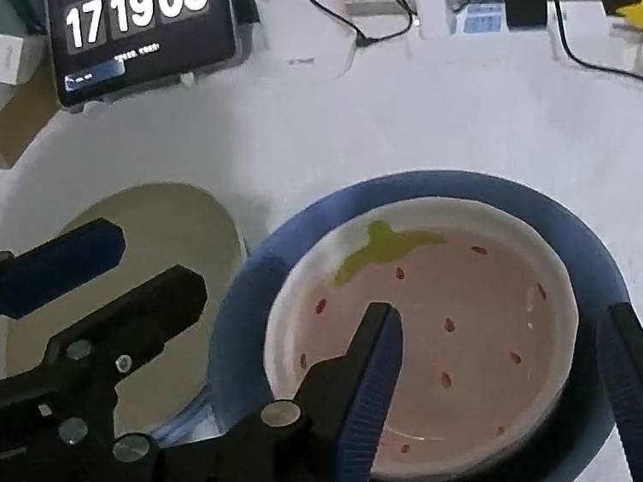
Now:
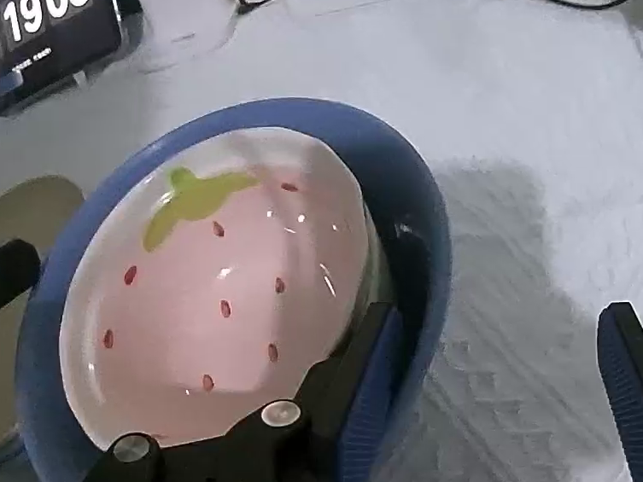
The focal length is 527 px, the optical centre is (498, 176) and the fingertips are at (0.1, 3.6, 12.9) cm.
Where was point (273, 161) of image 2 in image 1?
[466, 228]
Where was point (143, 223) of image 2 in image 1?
[337, 263]
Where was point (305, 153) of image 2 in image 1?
[501, 227]
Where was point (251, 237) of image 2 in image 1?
[429, 283]
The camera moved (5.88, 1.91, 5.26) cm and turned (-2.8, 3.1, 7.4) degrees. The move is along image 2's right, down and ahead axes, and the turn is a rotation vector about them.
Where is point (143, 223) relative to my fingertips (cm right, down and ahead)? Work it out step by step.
Same point in image 1: (337, 263)
Lens distortion: too large to triangulate
Depth by eye ≈ 16.8 cm
Right of the camera ≈ -13.7 cm
Down from the camera ≈ 1.8 cm
From the fingertips = (right, down, depth) - fingertips = (-13.7, 1.8, 16.8) - (0.1, 3.6, 12.9) = (-13.8, -1.8, 3.9) cm
Would closing now pinch that exact spot? no
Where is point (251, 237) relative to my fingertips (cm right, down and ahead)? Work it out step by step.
Same point in image 1: (429, 283)
Lens distortion: too large to triangulate
Depth by eye ≈ 18.5 cm
Right of the camera ≈ -9.5 cm
Down from the camera ≈ 2.4 cm
From the fingertips = (right, down, depth) - fingertips = (-9.5, 2.4, 18.5) - (0.1, 3.6, 12.9) = (-9.6, -1.2, 5.6) cm
Would closing now pinch that exact spot? no
